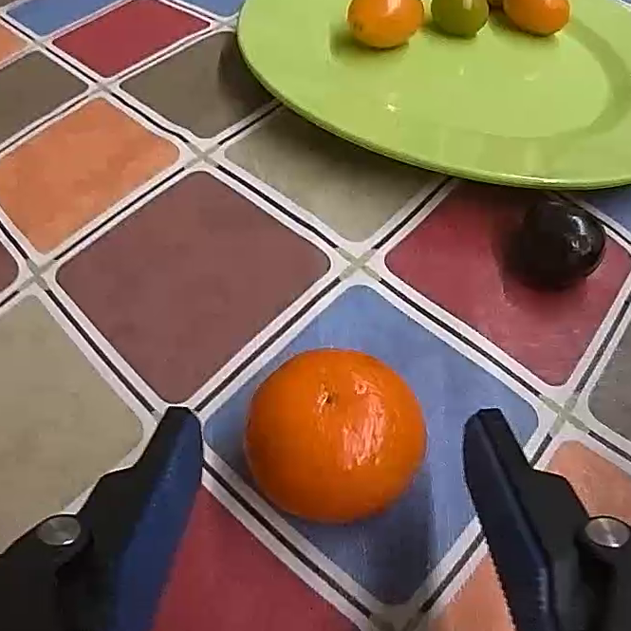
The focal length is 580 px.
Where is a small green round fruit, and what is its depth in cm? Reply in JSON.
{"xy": [457, 9], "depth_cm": 25.7}
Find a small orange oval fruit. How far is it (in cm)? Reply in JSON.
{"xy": [383, 9], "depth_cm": 23.9}
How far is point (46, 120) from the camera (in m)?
0.229
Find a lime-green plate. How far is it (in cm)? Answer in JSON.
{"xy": [600, 104], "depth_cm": 24.0}
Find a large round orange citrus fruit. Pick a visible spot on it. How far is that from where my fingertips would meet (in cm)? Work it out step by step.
Where the fingertips would meet: pixel (331, 424), depth ≈ 13.1 cm
Large round orange citrus fruit: pixel (336, 438), depth ≈ 11.4 cm
Ahead = object depth − fingertip depth = 11.4 − 13.1 = -1.7 cm
Right of the fingertips ≈ 0.1 cm
Down from the fingertips ≈ -0.1 cm
Straight-line distance = √(ahead² + right² + down²) = √((-1.7)² + 0.1² + (-0.1)²) = 1.7 cm
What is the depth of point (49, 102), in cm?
23.9
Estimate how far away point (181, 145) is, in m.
0.218
